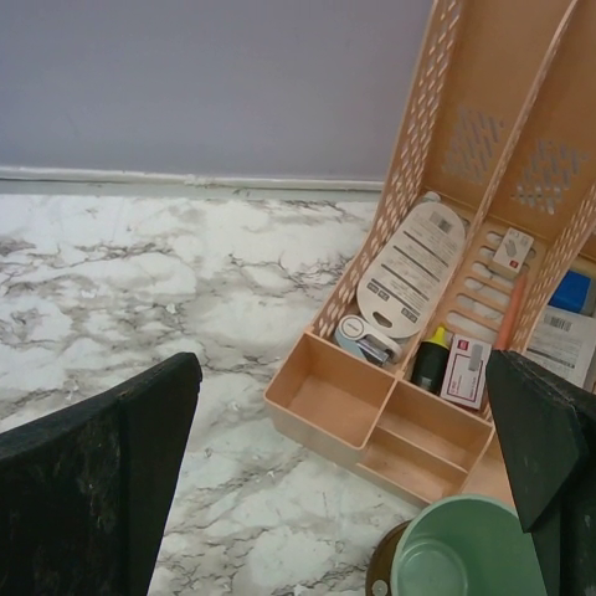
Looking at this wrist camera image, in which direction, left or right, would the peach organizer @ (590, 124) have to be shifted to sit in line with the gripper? Left.
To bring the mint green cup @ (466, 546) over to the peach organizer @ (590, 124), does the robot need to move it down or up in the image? Up.
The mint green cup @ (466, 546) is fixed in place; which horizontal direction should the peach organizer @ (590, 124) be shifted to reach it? Left.
